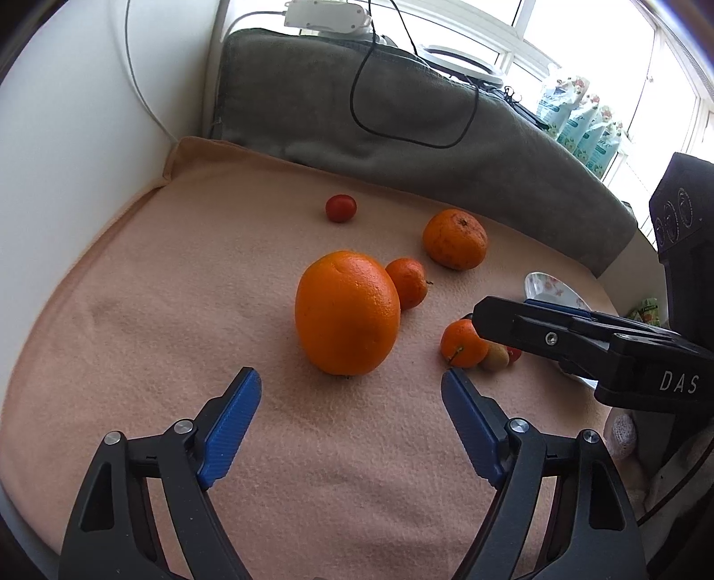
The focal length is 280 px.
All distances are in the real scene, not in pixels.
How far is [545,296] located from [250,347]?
0.34 m

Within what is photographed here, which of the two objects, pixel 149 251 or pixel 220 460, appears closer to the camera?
pixel 220 460

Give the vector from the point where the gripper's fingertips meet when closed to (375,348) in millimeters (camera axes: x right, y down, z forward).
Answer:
(14, -6, 20)

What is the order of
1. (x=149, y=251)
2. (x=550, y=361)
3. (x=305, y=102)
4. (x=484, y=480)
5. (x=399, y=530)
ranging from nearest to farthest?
(x=399, y=530) → (x=484, y=480) → (x=149, y=251) → (x=550, y=361) → (x=305, y=102)

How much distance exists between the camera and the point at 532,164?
303 mm

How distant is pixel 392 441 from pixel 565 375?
0.22 m

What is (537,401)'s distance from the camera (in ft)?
0.62

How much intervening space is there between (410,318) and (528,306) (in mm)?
129

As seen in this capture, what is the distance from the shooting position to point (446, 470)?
137 millimetres

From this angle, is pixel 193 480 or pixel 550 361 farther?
pixel 550 361

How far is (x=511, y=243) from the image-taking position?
375 mm

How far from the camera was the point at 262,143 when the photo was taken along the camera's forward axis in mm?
321

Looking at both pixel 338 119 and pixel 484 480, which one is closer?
pixel 484 480

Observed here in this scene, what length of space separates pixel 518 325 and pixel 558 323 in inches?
0.71

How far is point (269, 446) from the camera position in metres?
0.12

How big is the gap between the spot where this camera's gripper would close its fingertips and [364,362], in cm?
2.3

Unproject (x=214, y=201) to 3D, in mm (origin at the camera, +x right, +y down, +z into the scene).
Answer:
(-148, -102, 258)

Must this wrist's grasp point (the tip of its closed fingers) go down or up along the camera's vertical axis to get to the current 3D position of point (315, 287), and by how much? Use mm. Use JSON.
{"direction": "up", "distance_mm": 40}

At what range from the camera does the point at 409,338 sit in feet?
0.68

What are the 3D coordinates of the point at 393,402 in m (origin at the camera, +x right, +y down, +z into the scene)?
(0.026, 0.067, 0.165)

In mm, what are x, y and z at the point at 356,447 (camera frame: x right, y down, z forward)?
(3, 85, 138)

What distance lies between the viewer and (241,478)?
10.9 centimetres

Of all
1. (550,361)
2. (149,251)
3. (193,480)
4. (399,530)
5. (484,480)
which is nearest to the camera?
(193,480)

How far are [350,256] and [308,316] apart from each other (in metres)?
0.04

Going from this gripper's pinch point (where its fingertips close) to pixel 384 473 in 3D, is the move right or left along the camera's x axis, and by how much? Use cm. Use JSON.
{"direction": "right", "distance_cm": 1.9}

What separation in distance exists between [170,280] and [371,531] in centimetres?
21.6

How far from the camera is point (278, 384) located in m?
0.15
